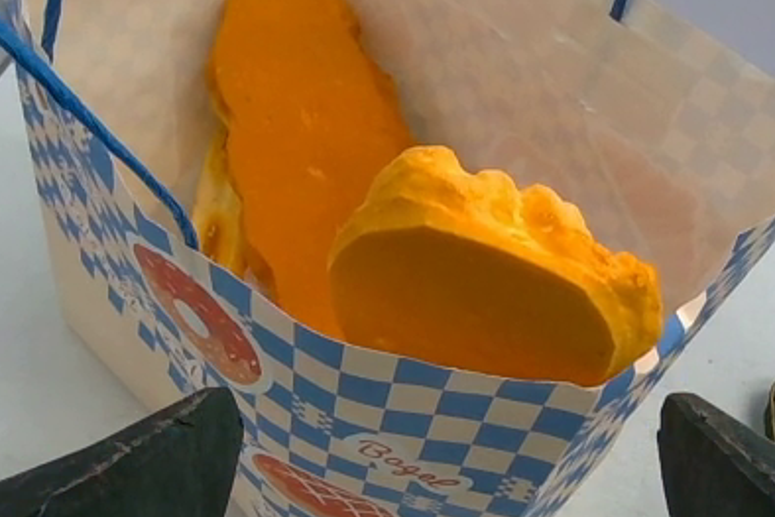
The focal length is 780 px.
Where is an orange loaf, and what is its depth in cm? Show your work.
Pixel: (463, 270)
Opposite edges: (342, 232), (661, 308)
Apparent size = sqrt((661 - 342)**2 + (308 - 232)**2) = 328 px
Physical size ~ 6.8 cm
Distance from the camera = focal length * physical size / apparent size = 780 * 6.8 / 328 = 16.2 cm
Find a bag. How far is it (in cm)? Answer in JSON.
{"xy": [398, 476], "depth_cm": 21.5}
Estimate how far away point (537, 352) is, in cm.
16.3
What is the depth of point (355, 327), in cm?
17.5
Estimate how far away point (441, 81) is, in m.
0.369
